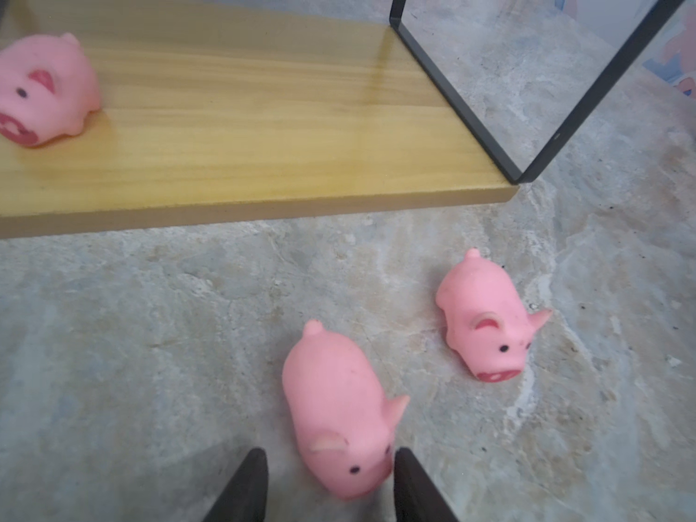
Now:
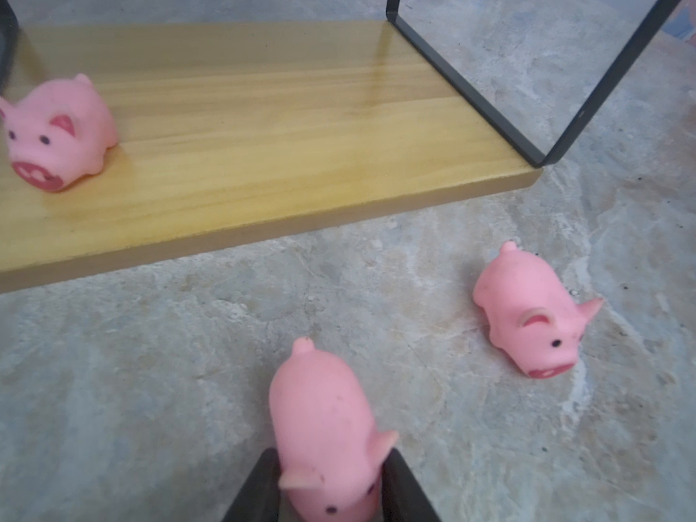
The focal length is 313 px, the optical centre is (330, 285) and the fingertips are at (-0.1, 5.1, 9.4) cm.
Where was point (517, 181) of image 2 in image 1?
[493, 194]
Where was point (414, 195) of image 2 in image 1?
[392, 196]
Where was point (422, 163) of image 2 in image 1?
[404, 166]
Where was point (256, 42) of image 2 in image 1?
[258, 29]
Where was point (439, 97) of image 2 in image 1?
[429, 106]
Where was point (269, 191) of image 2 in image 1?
[249, 174]
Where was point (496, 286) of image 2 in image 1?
[456, 289]
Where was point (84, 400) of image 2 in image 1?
[34, 356]
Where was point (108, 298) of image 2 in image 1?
[72, 258]
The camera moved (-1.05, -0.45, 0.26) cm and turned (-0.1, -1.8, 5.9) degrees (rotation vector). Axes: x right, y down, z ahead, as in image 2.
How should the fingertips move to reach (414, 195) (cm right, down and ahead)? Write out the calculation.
Same point in image 1: (392, 196)
Lens distortion: small
Without the rotation = (392, 196) rotated by (0.1, 1.8, -5.9) degrees = (393, 188)
Shift in x = 393 - 414 = -21 px
Pixels from centre = 393 - 330 = 63 px
Depth = (focal length * move right - pixels from centre * move ahead) / shift = (313 * (-1.05) - 63 * 0.26) / (-21) = (-328.65 - 16.38) / (-21) = -345.03 / (-21) = 16.4 cm
Right of the camera ≈ 4.5 cm
Down from the camera ≈ -4.4 cm
From the fingertips = (right, down, depth) - fingertips = (4.5, -4.4, 16.4) - (-0.1, 5.1, 9.4) = (4.6, -9.5, 7.0) cm
Between the fingers? no
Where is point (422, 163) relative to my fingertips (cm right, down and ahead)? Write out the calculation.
Same point in image 1: (404, 166)
Lens distortion: small
Without the rotation = (404, 166) rotated by (0.1, 1.8, -5.9) degrees = (402, 157)
Shift in x = 402 - 422 = -20 px
Pixels from centre = 402 - 330 = 72 px
Depth = (focal length * move right - pixels from centre * move ahead) / shift = (313 * (-1.05) - 72 * 0.26) / (-20) = (-328.65 - 18.72) / (-20) = -347.37 / (-20) = 17.4 cm
Right of the camera ≈ 5.2 cm
Down from the camera ≈ -6.4 cm
From the fingertips = (right, down, depth) - fingertips = (5.2, -6.4, 17.4) - (-0.1, 5.1, 9.4) = (5.3, -11.5, 8.0) cm
Between the fingers? no
